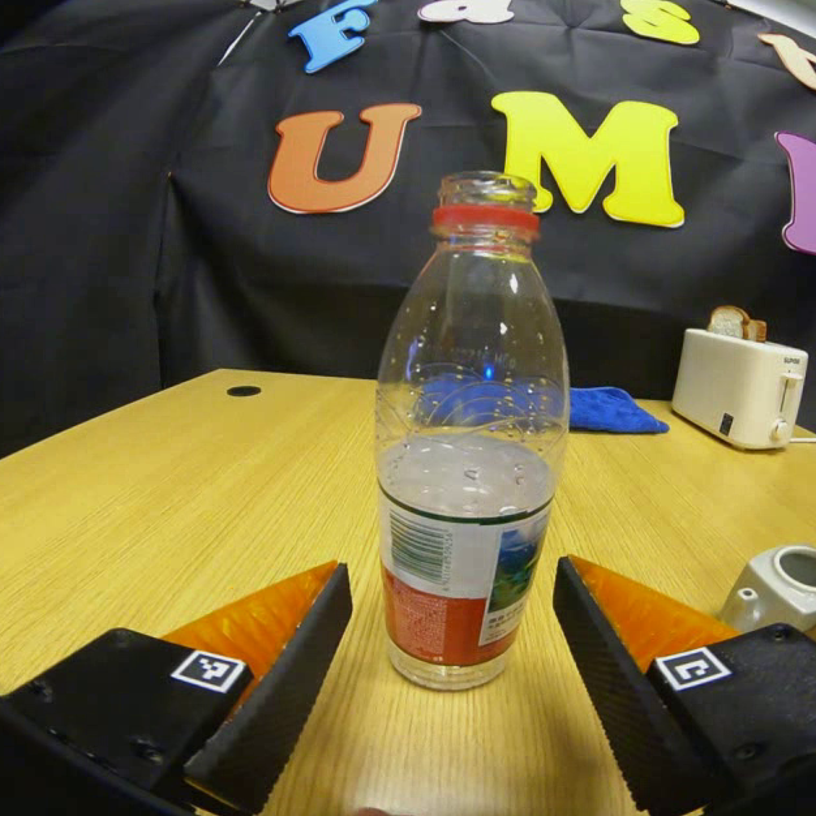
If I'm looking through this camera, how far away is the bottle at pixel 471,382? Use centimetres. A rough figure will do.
About 10 cm.
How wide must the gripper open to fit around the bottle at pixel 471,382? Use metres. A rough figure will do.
I'd estimate 0.05 m.
